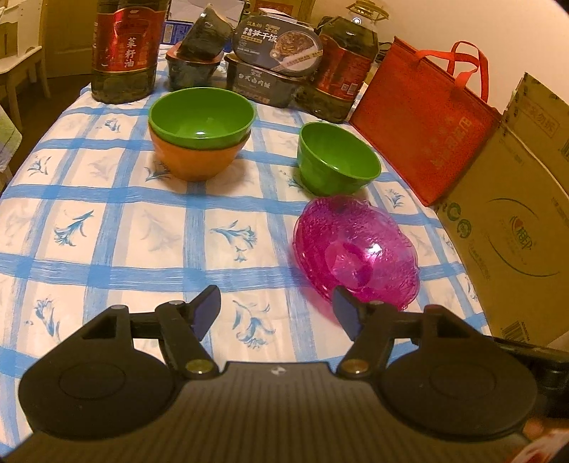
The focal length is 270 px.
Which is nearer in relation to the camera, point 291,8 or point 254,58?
point 254,58

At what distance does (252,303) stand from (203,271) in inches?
2.56

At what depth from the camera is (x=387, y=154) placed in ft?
1.987

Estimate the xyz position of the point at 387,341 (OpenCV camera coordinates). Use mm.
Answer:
(35, 37, 73)

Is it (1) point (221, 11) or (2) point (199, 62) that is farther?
(1) point (221, 11)

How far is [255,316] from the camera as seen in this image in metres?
0.272

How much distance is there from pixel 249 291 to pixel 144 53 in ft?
1.612

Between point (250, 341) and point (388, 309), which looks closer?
point (388, 309)

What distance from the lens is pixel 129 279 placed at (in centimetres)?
25.0

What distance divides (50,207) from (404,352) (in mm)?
502

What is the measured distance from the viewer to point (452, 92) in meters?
0.408

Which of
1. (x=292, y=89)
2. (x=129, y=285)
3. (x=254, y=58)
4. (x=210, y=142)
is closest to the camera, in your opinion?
(x=129, y=285)

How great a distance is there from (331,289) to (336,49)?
21.20 inches

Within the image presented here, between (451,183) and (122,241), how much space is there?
24.40 inches

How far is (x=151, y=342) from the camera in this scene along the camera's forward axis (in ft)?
0.694

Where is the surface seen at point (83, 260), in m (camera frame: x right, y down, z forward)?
(-0.221, 0.039, 0.240)

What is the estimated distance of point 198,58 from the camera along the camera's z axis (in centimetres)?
47.5

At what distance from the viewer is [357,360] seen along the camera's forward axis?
0.063 meters

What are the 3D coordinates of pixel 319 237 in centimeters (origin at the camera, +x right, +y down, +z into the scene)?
(5.6, 1.6, 35.3)

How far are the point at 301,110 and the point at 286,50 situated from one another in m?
0.167

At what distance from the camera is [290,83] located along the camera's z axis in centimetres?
54.3

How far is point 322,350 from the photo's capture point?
26.7cm

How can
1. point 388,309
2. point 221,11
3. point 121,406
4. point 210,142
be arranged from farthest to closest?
point 221,11
point 210,142
point 388,309
point 121,406
